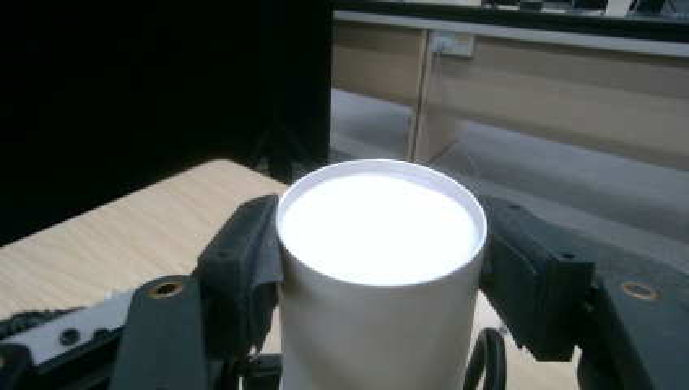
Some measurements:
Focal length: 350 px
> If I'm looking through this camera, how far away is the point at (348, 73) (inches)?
65.6
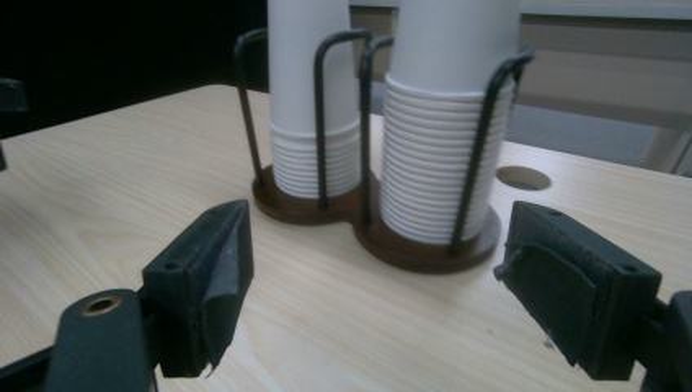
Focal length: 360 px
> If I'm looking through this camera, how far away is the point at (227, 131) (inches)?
16.8
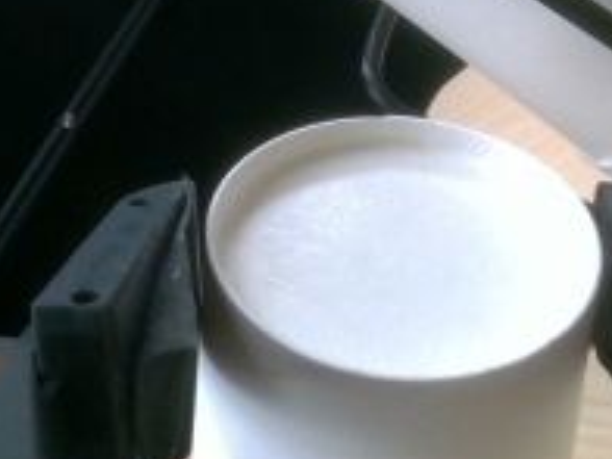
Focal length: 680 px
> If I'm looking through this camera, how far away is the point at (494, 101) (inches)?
17.6
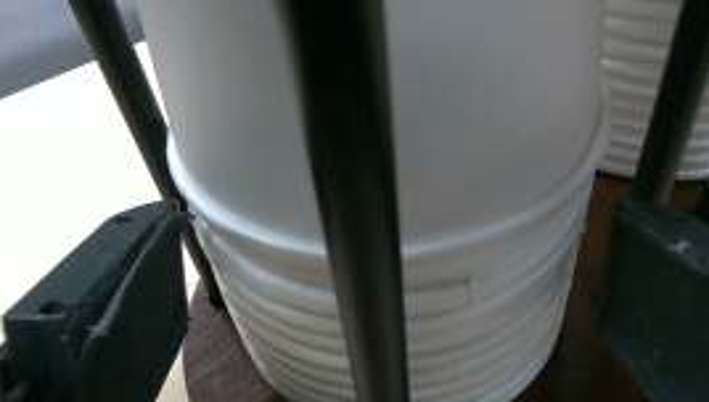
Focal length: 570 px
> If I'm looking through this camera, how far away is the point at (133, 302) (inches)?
3.0
